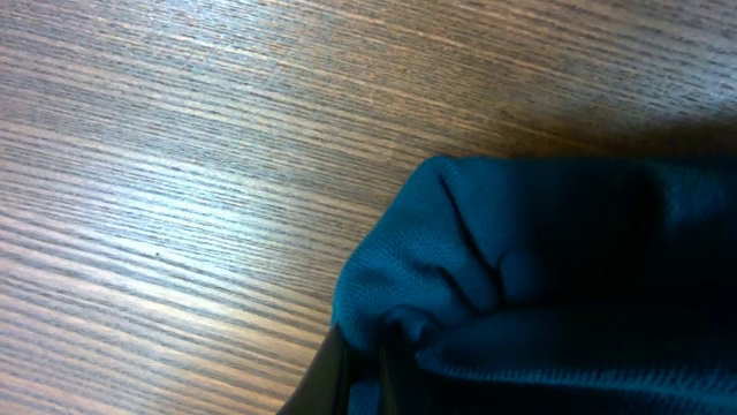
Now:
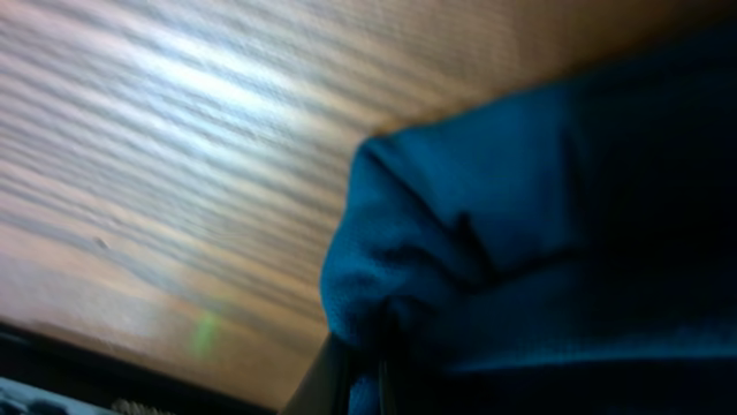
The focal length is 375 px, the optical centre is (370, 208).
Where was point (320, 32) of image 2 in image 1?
[237, 279]
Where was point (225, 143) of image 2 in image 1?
[174, 347]
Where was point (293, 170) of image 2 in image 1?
[227, 362]
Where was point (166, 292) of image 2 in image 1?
out of view
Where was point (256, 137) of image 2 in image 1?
[198, 342]
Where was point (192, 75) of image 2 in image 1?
[151, 305]
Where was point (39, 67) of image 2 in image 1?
[35, 303]
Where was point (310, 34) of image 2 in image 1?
[231, 280]
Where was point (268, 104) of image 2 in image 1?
[206, 321]
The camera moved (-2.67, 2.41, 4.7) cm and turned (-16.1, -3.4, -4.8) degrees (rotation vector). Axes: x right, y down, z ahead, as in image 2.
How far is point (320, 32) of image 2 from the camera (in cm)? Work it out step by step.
Match in image 1: (237, 279)
Lens distortion: small
With the camera's turn undone = (237, 279) rotated by (16.1, 3.4, 4.8) degrees = (262, 162)
Disparity in y = 162 - 32 = 130 px
Pixels from centre = 162 - 208 = -46 px
Depth = (focal length * move down - pixels from centre * move ahead) / disparity = (375 * 2.41 - (-46) * 4.7) / 130 = (903.75 - (-216.2)) / 130 = 1119.95 / 130 = 8.6 cm
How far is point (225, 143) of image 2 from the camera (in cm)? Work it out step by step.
Match in image 1: (174, 347)
Lens distortion: small
With the camera's turn undone = (174, 347) rotated by (16.1, 3.4, 4.8) degrees = (205, 219)
Disparity in y = 219 - 143 = 76 px
Pixels from centre = 219 - 208 = 11 px
Depth = (focal length * move down - pixels from centre * move ahead) / disparity = (375 * 2.41 - 11 * 4.7) / 76 = (903.75 - 51.7) / 76 = 852.05 / 76 = 11.2 cm
